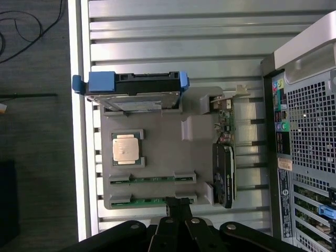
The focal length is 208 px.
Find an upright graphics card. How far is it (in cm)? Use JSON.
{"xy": [224, 158], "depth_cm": 29.2}
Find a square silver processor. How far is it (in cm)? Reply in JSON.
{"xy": [125, 148], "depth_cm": 34.6}
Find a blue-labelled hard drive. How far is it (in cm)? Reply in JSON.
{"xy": [131, 89], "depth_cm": 21.5}
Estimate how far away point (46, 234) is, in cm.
118.3
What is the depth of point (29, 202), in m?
1.188
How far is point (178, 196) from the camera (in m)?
0.343
